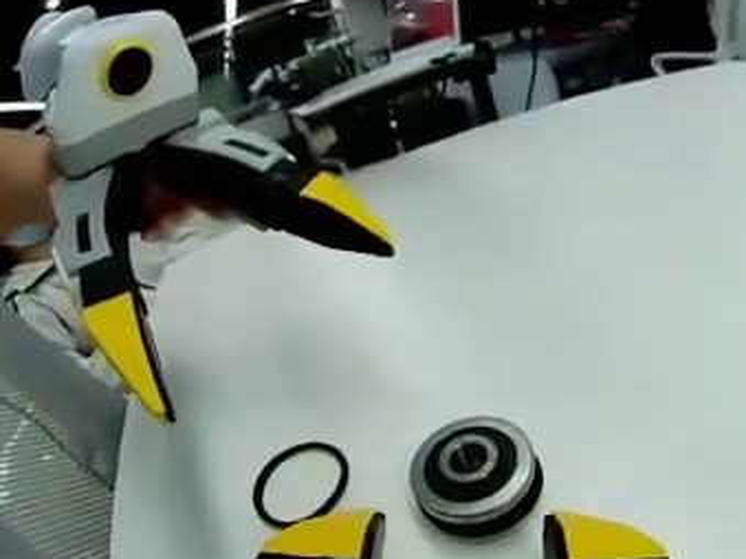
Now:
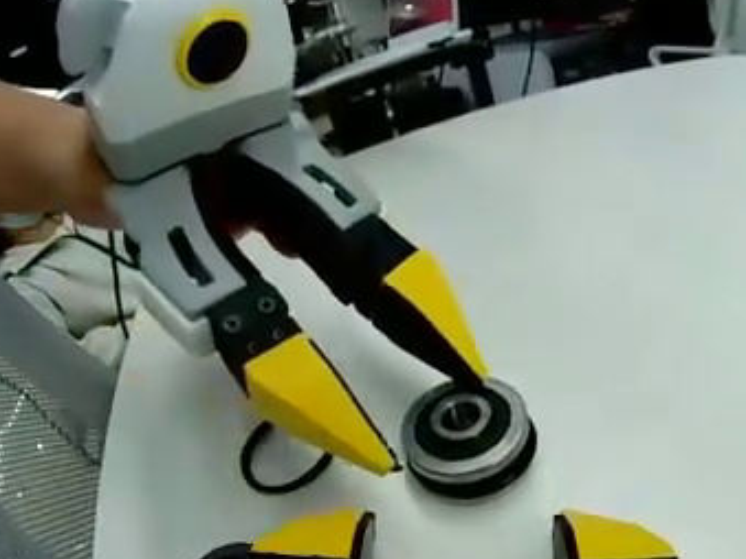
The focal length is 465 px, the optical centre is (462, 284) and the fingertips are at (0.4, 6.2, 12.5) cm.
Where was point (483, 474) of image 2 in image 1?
[491, 515]
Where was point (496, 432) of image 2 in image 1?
[503, 474]
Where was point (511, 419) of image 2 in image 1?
[518, 460]
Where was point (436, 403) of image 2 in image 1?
[444, 444]
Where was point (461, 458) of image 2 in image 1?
[469, 500]
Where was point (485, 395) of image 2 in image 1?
[491, 436]
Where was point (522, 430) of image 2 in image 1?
[529, 470]
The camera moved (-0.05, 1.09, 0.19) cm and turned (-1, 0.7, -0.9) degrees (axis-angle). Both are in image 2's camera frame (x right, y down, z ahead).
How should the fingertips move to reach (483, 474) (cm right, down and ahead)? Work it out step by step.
In image 1: (491, 515)
Lens distortion: too large to triangulate
Depth by eye ≈ 12.8 cm
Right of the camera ≈ 0.6 cm
Down from the camera ≈ 5.5 cm
Offset = (right, down, depth) - fingertips = (0.6, 5.5, 12.8) - (0.4, 6.2, 12.5) = (0.2, -0.7, 0.3) cm
Would closing now pinch that exact spot? yes
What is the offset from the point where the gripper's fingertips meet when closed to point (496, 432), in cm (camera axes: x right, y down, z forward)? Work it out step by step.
In image 1: (503, 474)
Lens distortion: too large to triangulate
Depth by eye ≈ 13.7 cm
Right of the camera = (x - centre x) * depth / focal length = (496 - 462) * 13.7 / 465 = 1.0 cm
Down from the camera = (y - centre y) * depth / focal length = (432 - 284) * 13.7 / 465 = 4.4 cm
Offset = (right, down, depth) - fingertips = (1.0, 4.4, 13.7) - (0.4, 6.2, 12.5) = (0.6, -1.8, 1.2) cm
Would closing now pinch that exact spot? maybe
